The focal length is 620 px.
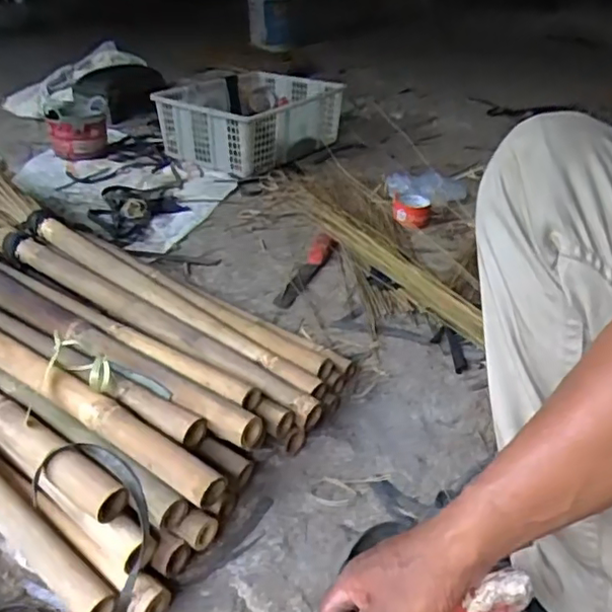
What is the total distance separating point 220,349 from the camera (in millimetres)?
786

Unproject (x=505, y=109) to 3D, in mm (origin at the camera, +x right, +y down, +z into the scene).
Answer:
(726, -715, 2268)

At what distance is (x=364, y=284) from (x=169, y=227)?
430 millimetres

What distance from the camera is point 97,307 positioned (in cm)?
86.1

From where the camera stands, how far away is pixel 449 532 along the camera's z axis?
0.408 metres

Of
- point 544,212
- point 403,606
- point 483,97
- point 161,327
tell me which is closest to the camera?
point 403,606

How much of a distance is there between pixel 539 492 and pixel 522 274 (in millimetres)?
171

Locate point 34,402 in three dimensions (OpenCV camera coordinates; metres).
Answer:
(-0.287, 0.102, 0.658)

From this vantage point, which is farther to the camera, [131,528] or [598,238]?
[131,528]

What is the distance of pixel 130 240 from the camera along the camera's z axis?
1.175 m

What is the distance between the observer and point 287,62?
108.12 inches

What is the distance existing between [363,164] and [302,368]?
995 millimetres

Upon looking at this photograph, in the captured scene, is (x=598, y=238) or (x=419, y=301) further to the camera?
(x=419, y=301)

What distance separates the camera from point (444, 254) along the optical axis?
1.229m

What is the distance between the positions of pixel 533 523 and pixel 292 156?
54.47 inches

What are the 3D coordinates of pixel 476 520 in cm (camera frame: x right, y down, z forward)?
(11.0, 13.8, 40.1)

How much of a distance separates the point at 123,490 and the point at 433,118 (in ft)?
6.213

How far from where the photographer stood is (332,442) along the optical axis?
30.08 inches

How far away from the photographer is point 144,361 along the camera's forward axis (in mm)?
719

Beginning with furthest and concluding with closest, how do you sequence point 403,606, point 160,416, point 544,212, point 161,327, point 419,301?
point 419,301, point 161,327, point 160,416, point 544,212, point 403,606

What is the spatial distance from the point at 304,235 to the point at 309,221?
76mm

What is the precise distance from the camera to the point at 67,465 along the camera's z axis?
0.580 metres

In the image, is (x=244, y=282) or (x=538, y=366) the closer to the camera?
(x=538, y=366)
